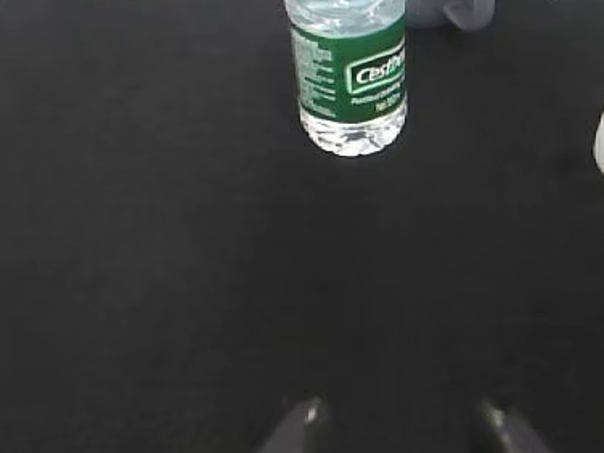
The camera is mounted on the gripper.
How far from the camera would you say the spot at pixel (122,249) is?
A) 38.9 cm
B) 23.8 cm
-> A) 38.9 cm
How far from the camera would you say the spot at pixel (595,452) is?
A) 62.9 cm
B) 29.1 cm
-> B) 29.1 cm
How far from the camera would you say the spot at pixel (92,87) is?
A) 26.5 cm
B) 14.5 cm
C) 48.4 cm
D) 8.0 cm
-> C) 48.4 cm
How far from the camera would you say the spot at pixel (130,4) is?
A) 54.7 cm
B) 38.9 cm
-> A) 54.7 cm
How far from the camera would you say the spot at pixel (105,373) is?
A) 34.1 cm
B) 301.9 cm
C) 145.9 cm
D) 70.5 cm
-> A) 34.1 cm
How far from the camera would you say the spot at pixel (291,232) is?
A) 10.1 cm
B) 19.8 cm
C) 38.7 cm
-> C) 38.7 cm
